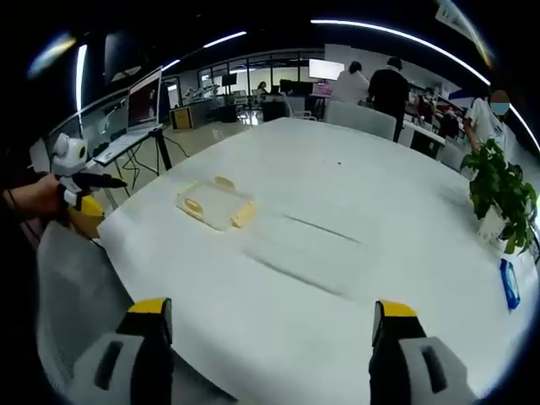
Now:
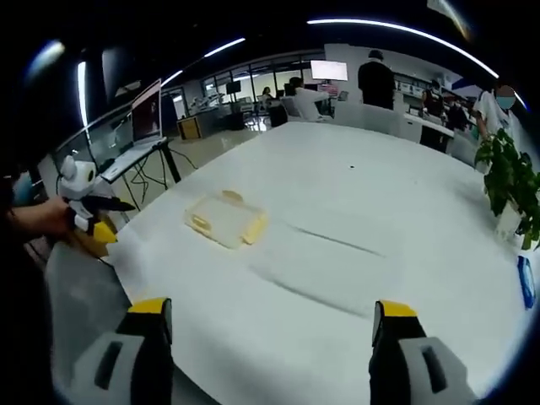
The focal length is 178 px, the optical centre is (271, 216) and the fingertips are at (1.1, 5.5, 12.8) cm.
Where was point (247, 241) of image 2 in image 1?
[237, 224]
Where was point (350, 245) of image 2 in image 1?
[335, 234]
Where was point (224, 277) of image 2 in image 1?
[214, 257]
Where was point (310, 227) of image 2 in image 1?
[298, 214]
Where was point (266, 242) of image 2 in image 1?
[255, 226]
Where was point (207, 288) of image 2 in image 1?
[197, 267]
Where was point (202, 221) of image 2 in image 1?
[194, 204]
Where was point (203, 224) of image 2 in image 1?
[196, 207]
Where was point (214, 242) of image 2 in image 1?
[205, 224]
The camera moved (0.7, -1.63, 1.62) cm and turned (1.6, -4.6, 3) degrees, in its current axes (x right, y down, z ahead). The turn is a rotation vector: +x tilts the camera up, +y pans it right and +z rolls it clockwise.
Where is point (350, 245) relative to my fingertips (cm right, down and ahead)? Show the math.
Same point in image 1: (335, 234)
Lens distortion: too large to triangulate
Estimated depth ≈ 26.8 cm
Right of the camera ≈ 13.0 cm
Down from the camera ≈ 4.8 cm
From the fingertips = (right, down, depth) − fingertips = (13.0, 4.8, 26.8) − (1.1, 5.5, 12.8) = (11.9, -0.7, 14.0) cm
If I closed now, would that point be between the fingertips? no
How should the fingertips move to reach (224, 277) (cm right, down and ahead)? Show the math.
Same point in image 1: (214, 257)
Lens distortion: too large to triangulate
Estimated depth ≈ 25.4 cm
Right of the camera ≈ -7.0 cm
Down from the camera ≈ 9.2 cm
From the fingertips = (right, down, depth) − fingertips = (-7.0, 9.2, 25.4) − (1.1, 5.5, 12.8) = (-8.1, 3.7, 12.6) cm
If I closed now, would that point be between the fingertips? no
